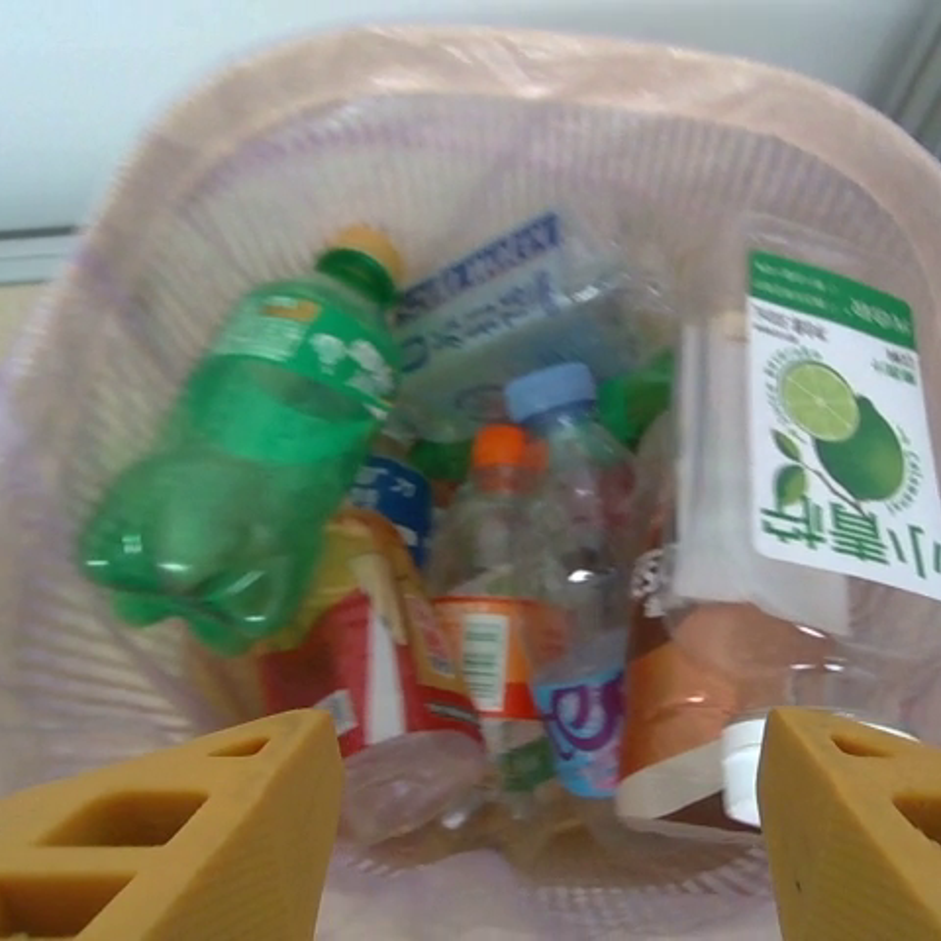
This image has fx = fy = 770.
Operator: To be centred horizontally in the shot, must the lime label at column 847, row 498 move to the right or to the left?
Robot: left
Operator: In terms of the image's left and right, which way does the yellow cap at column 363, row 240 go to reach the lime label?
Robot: right
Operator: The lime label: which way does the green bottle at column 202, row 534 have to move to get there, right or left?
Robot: right
